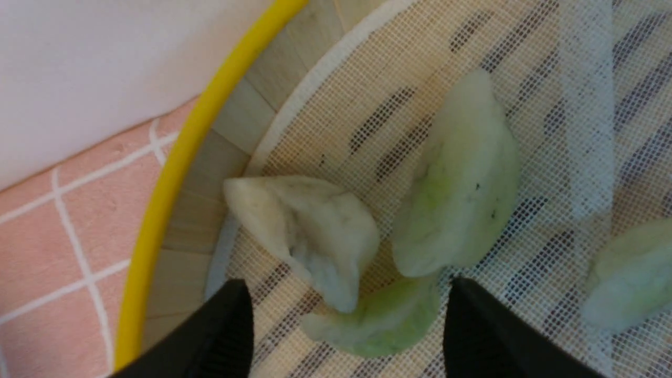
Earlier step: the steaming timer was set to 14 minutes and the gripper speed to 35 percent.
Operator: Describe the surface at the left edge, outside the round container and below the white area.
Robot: Pinkish tiles with pale grid lines
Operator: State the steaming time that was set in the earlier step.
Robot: 14 minutes
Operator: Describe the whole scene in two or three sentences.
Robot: Several pale green and whitish dumpling-like pieces lie on a mesh surface inside a round container with a yellow rim. Two dark gripper fingers reach in from the bottom edge of the photo. Pinkish tiles with pale lines and a white surface can be seen outside the rim on the left.
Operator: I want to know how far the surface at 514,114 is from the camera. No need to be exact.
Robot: Roughly 14 cm.
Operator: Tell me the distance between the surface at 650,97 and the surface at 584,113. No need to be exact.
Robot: Roughly 2 cm.
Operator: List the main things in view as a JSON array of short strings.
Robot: ["pale green dumpling-like pieces", "whitish dumpling-like piece", "round container with yellow rim", "mesh surface", "dark gripper fingers", "pinkish tiles", "white surface"]
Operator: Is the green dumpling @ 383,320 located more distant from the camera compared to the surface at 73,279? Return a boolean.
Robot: False
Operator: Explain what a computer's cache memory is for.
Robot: Cache memory keeps frequently used data close to the processor so it can be reached faster than from main memory.
